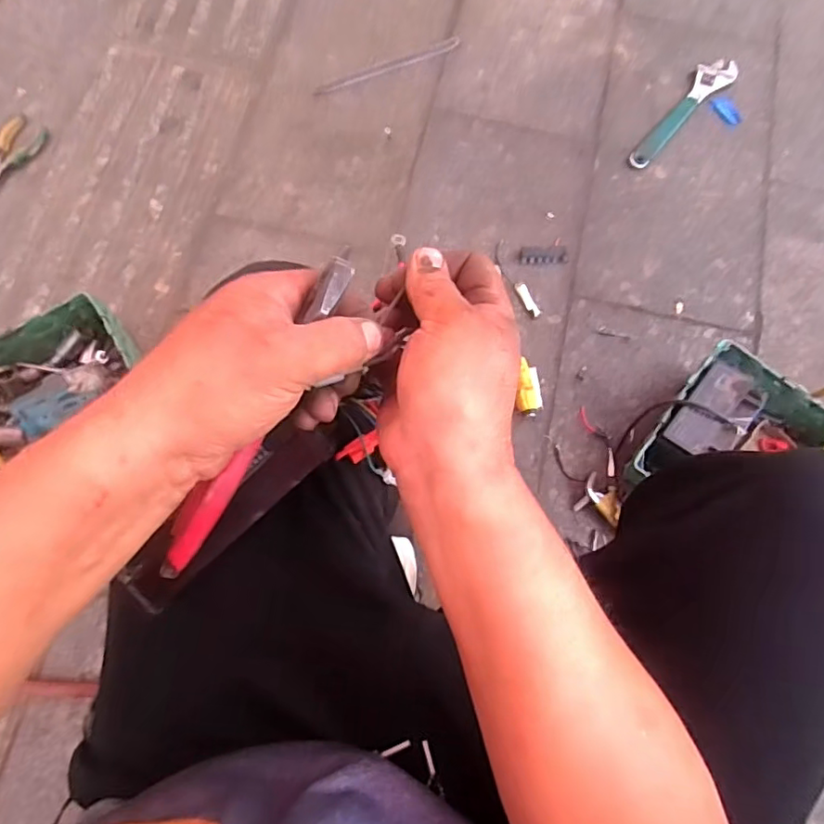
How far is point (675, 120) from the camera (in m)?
1.021
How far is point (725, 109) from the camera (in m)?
1.036
